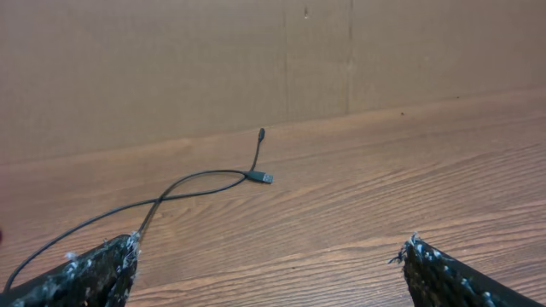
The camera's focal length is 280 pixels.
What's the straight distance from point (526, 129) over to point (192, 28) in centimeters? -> 67.3 cm
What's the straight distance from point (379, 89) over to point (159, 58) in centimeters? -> 49.1 cm
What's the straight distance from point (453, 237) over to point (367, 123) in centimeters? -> 34.0 cm
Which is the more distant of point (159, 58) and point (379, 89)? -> point (379, 89)
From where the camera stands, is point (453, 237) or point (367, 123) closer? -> point (453, 237)
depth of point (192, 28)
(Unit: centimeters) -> 52.6 cm
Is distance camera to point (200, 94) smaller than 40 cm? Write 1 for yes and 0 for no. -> 0
